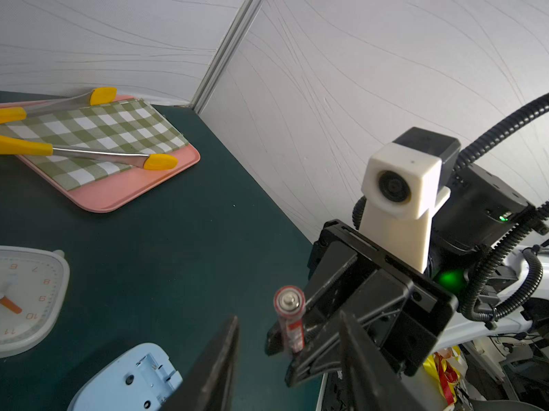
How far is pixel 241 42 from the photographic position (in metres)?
0.690

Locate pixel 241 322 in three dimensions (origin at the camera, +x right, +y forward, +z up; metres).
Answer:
(-0.057, 0.412, -0.191)

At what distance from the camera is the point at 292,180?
2.436 feet

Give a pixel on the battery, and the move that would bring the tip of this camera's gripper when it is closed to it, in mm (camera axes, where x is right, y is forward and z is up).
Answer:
(289, 321), offset (0, 4, 1)

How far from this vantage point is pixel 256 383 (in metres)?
0.365

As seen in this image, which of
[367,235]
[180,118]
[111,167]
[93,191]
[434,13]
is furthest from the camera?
[180,118]

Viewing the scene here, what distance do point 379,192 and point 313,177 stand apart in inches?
23.13

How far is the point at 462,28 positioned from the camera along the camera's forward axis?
1.551 feet

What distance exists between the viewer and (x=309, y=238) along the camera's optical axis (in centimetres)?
77.8

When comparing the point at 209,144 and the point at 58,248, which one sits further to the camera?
the point at 209,144

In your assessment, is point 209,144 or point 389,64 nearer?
point 389,64

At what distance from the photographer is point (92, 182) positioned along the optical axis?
383 millimetres

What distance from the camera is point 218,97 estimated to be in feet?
2.505

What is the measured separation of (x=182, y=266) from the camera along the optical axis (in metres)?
0.405

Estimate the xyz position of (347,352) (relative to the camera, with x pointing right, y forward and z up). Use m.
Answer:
(0.027, 0.084, -0.050)

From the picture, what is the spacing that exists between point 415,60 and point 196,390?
2.282ft

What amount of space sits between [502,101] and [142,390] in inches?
31.27

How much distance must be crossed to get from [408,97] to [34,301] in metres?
0.733
